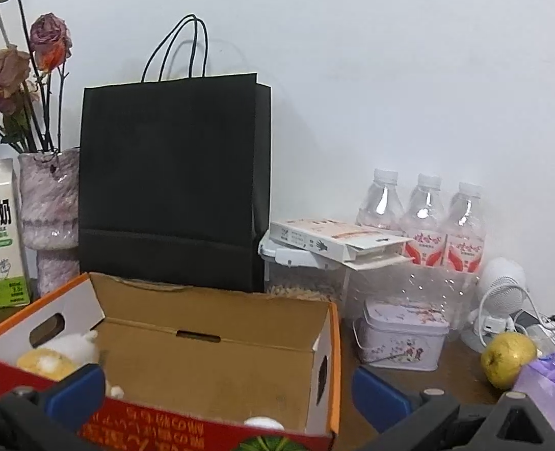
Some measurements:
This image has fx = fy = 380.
Question: depth from camera for pixel column 238, row 233
Options: 44.4 cm | 70.7 cm | 27.8 cm
Answer: 44.4 cm

Question: pixel column 368, row 91 further than 39 cm from cam
Options: Yes | No
Answer: Yes

Question: In this picture, how far from the camera is pixel column 5, row 151?
Options: 102.2 cm | 20.9 cm | 60.2 cm | 35.5 cm
Answer: 60.2 cm

